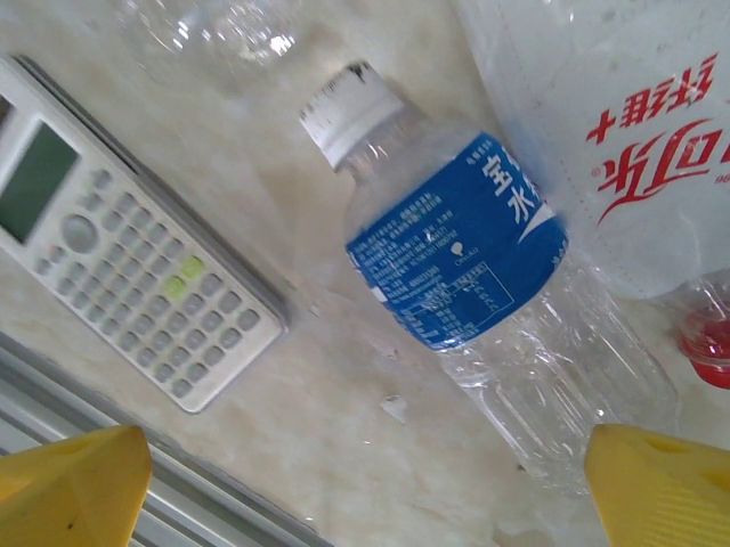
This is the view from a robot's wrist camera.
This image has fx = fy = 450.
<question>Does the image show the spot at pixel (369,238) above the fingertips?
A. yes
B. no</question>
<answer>A</answer>
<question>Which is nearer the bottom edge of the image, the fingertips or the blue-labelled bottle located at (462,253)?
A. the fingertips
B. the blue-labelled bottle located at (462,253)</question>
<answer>A</answer>
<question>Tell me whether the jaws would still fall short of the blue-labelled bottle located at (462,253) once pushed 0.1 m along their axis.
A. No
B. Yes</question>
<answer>A</answer>
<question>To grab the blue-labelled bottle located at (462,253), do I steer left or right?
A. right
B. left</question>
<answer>A</answer>
